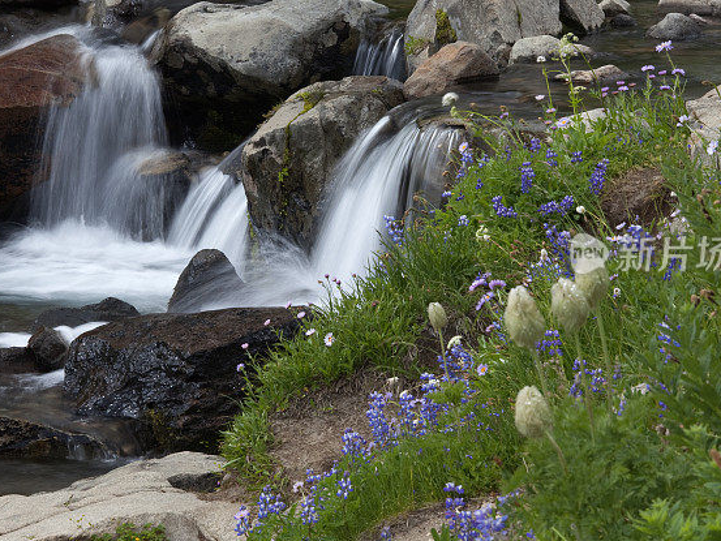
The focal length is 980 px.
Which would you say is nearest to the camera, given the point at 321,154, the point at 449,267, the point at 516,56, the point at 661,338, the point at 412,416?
the point at 661,338

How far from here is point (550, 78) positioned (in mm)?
10384

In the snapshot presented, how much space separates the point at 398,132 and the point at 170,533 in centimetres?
540

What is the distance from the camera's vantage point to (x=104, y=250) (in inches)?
480

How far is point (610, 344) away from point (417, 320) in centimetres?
170

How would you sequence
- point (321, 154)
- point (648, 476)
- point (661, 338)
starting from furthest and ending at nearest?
point (321, 154), point (661, 338), point (648, 476)

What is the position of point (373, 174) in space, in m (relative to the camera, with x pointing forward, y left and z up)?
(9.07, -0.12, 0.90)

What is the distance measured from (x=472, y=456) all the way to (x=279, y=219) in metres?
6.55

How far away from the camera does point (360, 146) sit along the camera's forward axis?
9.44m

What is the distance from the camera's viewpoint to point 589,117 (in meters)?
5.95

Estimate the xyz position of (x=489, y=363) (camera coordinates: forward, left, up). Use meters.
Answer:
(4.13, -0.54, -0.39)

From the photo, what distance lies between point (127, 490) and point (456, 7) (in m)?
8.82

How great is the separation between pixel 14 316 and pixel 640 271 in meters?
7.46

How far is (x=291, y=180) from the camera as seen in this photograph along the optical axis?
9.71 m

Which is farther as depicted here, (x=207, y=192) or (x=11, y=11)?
(x=11, y=11)

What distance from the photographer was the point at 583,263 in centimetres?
224

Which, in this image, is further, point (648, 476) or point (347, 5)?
point (347, 5)

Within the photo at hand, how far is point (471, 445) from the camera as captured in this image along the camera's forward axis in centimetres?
371

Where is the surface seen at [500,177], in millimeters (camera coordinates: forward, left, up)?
(5484, -782, 520)

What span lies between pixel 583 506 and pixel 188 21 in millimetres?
11889

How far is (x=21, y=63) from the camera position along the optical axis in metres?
13.1

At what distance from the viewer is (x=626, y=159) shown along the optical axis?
18.2 ft

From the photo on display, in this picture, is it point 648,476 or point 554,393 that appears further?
point 554,393
